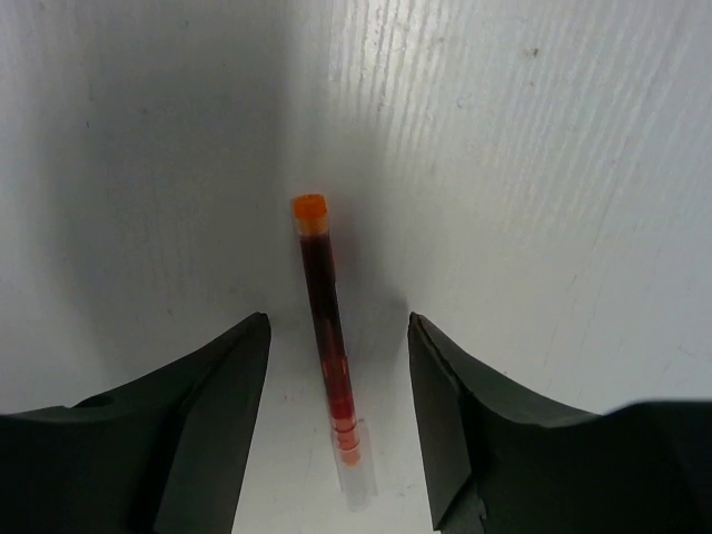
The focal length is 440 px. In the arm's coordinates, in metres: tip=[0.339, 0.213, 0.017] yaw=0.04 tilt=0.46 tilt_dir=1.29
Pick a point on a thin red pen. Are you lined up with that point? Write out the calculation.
Thin red pen: pixel (325, 313)
Spot straight below the gripper: (337, 322)
Offset right in the image ~ -0.004 m
Offset up in the image ~ 0.004 m
Image right, in the arm's axes = (cos(yaw), sin(yaw)) = (cos(0.04), sin(0.04)) = (0.999, 0.040)
Image up, in the arm's axes = (-sin(yaw), cos(yaw)) = (-0.040, 0.999)
Move = offset right * image right + offset up * image up = -0.004 * (0.999, 0.040) + 0.004 * (-0.040, 0.999) = (-0.004, 0.004) m
New position = tip + move = (0.339, 0.213) + (-0.004, 0.004) = (0.335, 0.217) m
Distance to move = sqrt((-0.004)**2 + 0.004**2) = 0.006 m
Lined up (within 0.02 m)? 0.006 < 0.02, so yes
